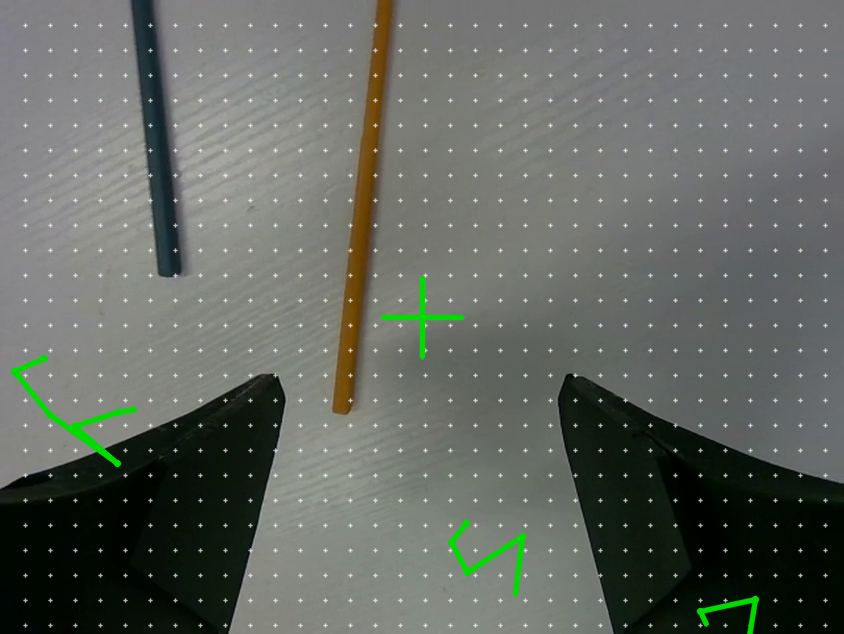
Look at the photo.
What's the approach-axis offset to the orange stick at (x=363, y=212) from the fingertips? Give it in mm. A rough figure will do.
65
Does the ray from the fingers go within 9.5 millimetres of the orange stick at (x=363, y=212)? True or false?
false
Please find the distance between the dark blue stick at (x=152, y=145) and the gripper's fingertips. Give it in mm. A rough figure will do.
127
